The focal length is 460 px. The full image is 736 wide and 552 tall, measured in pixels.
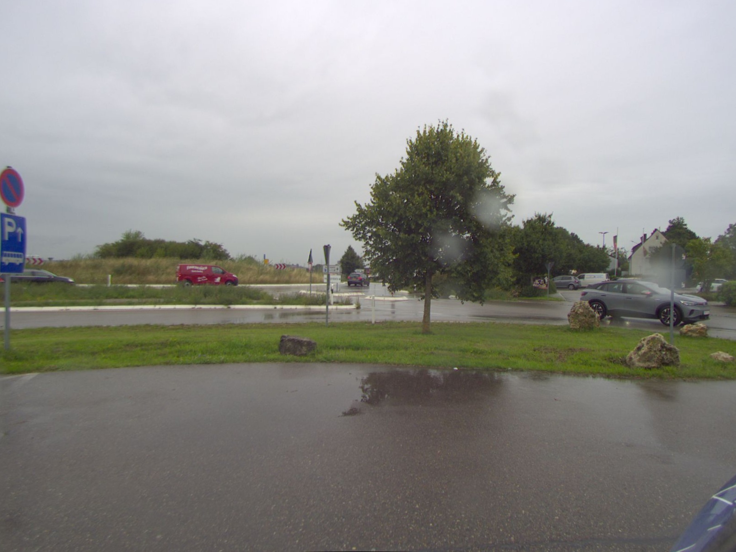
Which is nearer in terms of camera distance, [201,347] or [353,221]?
[201,347]

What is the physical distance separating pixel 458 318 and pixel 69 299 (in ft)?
64.3

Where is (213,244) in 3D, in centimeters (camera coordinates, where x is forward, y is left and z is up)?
(5893, 1999, 387)

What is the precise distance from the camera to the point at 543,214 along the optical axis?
36.8 metres

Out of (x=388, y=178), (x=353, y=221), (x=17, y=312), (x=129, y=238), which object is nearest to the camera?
(x=388, y=178)

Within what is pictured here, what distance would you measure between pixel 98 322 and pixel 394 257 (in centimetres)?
1356

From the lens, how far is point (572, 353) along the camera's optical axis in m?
8.37

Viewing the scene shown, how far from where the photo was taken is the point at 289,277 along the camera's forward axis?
155 ft

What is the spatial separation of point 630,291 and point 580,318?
194 inches

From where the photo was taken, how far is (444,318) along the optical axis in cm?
1949

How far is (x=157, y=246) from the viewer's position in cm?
5422

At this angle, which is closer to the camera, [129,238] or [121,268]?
[121,268]

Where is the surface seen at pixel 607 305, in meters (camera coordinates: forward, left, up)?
(19.27, -10.03, -1.18)

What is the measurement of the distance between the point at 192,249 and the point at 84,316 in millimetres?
38293

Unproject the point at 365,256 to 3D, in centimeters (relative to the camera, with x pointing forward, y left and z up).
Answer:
(1352, 7, 55)

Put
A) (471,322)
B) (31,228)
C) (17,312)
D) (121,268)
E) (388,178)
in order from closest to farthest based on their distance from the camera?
(31,228) < (388,178) < (471,322) < (17,312) < (121,268)

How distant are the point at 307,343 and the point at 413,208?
5.01 m

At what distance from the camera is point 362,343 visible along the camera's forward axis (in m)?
8.51

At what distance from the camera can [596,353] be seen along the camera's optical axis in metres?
8.32

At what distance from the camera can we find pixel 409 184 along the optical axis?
483 inches

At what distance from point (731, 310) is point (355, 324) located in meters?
20.3

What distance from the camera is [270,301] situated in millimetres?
24890

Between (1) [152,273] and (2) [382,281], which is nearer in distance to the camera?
(2) [382,281]
